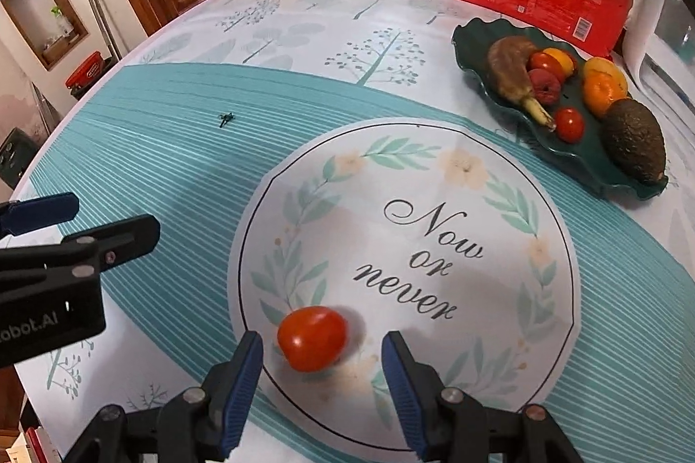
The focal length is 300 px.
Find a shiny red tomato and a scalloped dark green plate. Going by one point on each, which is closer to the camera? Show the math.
Shiny red tomato: at (314, 334), depth ≈ 11.6 cm
Scalloped dark green plate: at (470, 36), depth ≈ 18.7 cm
Compare the depths: 11.6 < 18.7
Answer: shiny red tomato
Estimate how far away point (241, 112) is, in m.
0.20
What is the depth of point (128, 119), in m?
0.24
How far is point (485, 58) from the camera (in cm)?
16.7
